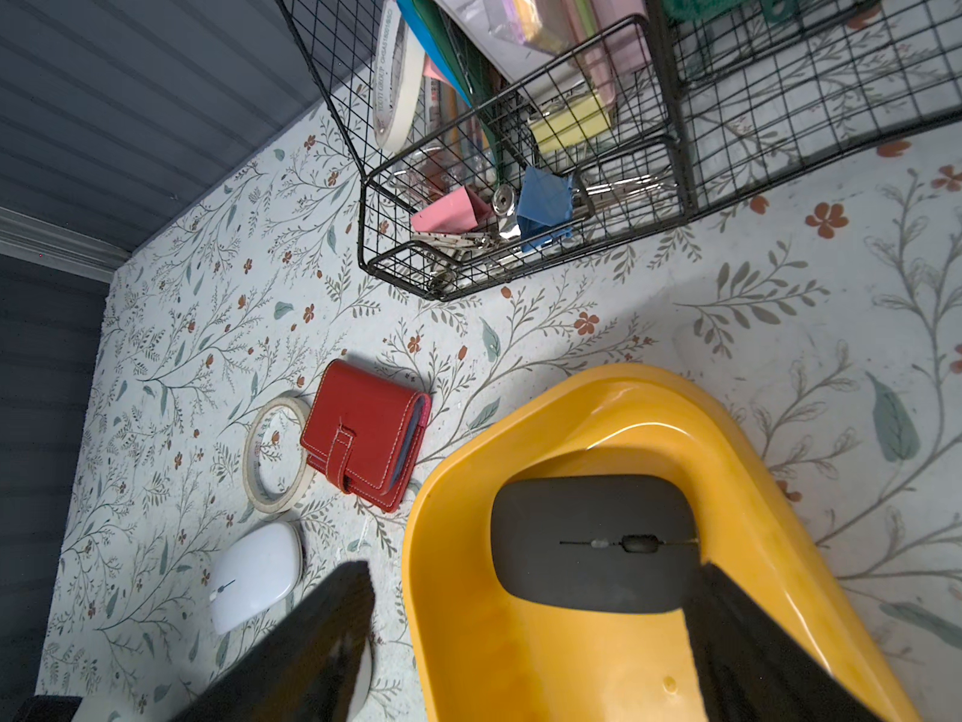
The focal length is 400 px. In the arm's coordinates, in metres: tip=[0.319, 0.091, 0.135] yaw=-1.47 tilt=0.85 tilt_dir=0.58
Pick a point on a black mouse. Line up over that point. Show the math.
Black mouse: at (590, 544)
Going straight down, the gripper lands at: (641, 528)
Gap right in the image ≈ -0.024 m
Gap up in the image ≈ -0.009 m
Image right, in the arm's axes = (cos(yaw), sin(yaw)) = (cos(-1.47), sin(-1.47)) = (0.101, -0.995)
Image up, in the arm's axes = (-sin(yaw), cos(yaw)) = (0.995, 0.101)
Move = gap right * image right + gap up * image up = -0.024 * (0.101, -0.995) + (-0.009) * (0.995, 0.101) = (-0.011, 0.023) m
Target = tip + move = (0.319, 0.091) + (-0.011, 0.023) = (0.308, 0.114) m
Length of the move = sqrt((-0.011)^2 + 0.023^2) = 0.025 m
Lined up to begin with (within 0.02 m)? 0.025 >= 0.02, so no
